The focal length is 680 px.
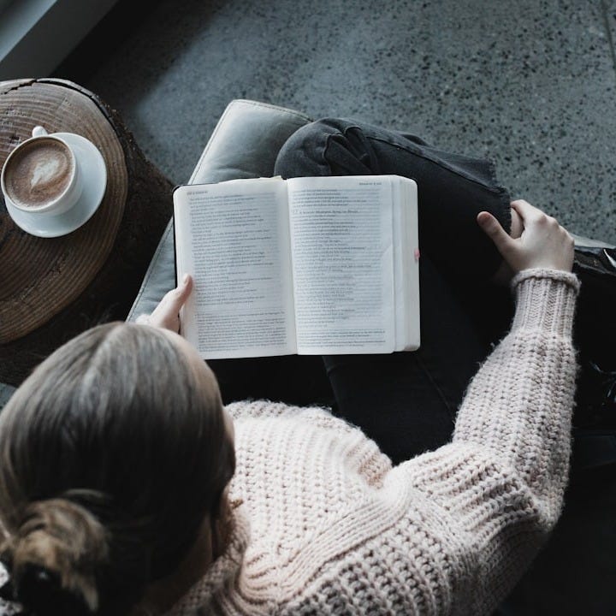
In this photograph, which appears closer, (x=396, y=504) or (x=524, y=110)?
(x=396, y=504)

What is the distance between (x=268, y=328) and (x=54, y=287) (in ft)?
1.20

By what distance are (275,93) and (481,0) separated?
20.5 inches

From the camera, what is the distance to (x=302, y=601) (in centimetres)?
64

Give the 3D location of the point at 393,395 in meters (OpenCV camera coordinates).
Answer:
(0.12, 0.12, 0.92)

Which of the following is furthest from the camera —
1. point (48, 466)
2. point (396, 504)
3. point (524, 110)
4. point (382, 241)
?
point (524, 110)

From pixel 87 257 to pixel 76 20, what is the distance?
0.89 meters

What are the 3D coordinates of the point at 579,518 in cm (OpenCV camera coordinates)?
(31, 24, 78)

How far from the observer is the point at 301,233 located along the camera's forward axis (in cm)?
92

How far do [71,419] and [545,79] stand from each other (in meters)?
1.36

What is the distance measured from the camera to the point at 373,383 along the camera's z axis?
926 millimetres

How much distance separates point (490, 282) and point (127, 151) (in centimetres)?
61

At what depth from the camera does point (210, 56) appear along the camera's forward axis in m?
1.69

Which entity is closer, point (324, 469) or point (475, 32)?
point (324, 469)

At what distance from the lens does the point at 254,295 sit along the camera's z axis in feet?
3.03

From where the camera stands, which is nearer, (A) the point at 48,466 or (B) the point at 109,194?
(A) the point at 48,466

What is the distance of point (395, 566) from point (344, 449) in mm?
170

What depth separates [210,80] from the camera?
1675mm

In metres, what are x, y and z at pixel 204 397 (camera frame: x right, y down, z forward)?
(-0.08, 0.07, 0.52)

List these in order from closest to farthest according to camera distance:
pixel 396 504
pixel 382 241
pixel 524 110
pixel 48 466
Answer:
pixel 48 466 < pixel 396 504 < pixel 382 241 < pixel 524 110

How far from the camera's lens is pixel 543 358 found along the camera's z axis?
2.89 ft

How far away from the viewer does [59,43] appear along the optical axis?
1655 mm

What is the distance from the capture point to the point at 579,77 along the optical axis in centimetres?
148
